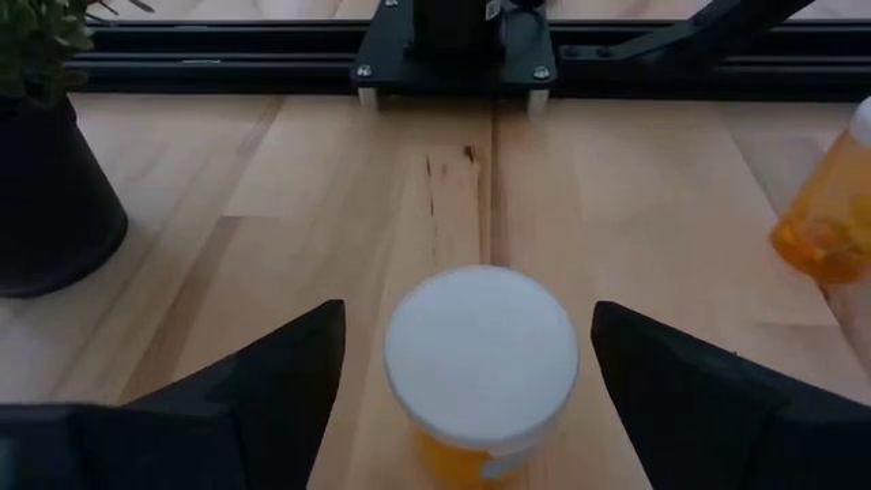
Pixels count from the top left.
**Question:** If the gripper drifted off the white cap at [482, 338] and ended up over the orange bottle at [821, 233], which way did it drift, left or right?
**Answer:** right

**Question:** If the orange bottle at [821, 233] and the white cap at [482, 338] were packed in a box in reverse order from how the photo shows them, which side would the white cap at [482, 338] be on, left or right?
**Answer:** right

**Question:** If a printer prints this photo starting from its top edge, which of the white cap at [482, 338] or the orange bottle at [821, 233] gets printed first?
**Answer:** the orange bottle

